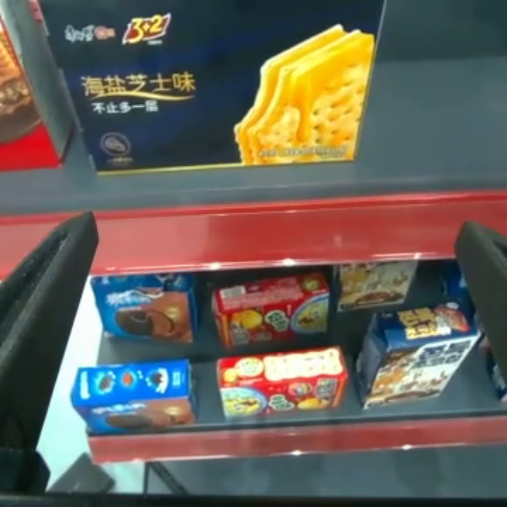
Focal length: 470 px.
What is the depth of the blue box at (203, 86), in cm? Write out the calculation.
Real span ≈ 15.5 cm
Edges: (68, 86), (368, 86)
Span in the image = 368 - 68 = 300 px
Depth = focal length × real span / span in the image = 470 × 15.5 / 300 = 24.3 cm
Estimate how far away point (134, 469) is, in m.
1.039
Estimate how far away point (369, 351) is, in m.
0.533
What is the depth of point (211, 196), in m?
0.274
